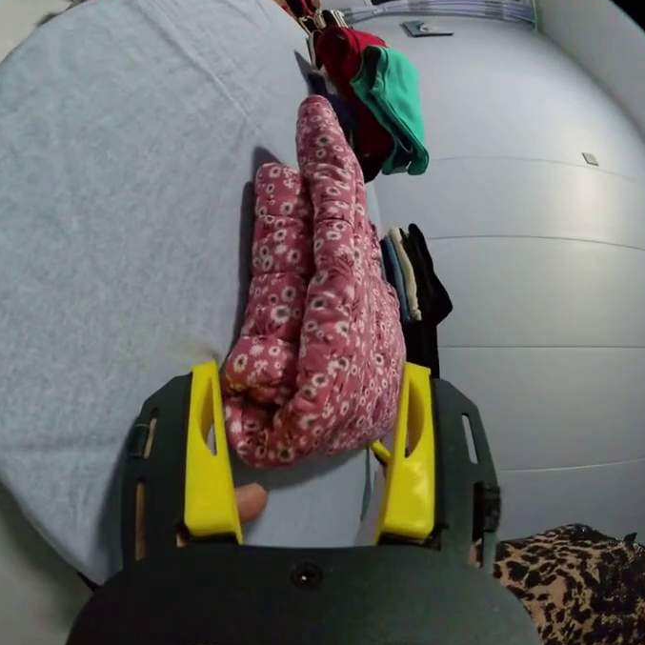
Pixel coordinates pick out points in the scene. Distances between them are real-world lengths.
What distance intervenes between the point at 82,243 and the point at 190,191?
0.093 meters

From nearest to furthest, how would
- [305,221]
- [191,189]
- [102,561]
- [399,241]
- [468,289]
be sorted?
[102,561]
[191,189]
[305,221]
[399,241]
[468,289]

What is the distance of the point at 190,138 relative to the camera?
6.58 inches

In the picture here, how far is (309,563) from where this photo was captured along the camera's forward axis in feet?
0.135

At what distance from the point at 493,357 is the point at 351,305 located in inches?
52.58

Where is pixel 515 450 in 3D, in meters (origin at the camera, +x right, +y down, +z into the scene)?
(1.008, 0.600, 1.069)

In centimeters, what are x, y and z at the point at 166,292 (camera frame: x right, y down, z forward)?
(-9.5, -2.1, 14.9)

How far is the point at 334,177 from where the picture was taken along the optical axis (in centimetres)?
22.3

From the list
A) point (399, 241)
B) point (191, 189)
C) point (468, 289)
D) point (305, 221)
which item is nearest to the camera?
point (191, 189)

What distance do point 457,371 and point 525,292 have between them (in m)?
0.567

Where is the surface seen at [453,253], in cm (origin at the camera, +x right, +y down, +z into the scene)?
(71.1, -39.3, 138.0)

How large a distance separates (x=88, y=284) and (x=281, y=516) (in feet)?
0.892

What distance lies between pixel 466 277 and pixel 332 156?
1341 mm

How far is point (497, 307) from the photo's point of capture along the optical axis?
1244mm

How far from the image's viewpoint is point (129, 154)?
119 millimetres

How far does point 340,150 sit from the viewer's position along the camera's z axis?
9.04 inches

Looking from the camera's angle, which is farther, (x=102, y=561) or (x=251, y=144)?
(x=251, y=144)

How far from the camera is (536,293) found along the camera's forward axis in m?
1.175

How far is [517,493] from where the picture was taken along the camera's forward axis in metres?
1.006

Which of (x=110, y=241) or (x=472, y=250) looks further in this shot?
(x=472, y=250)

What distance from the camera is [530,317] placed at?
1.167m

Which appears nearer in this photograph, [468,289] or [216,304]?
[216,304]

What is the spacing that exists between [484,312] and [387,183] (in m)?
0.982
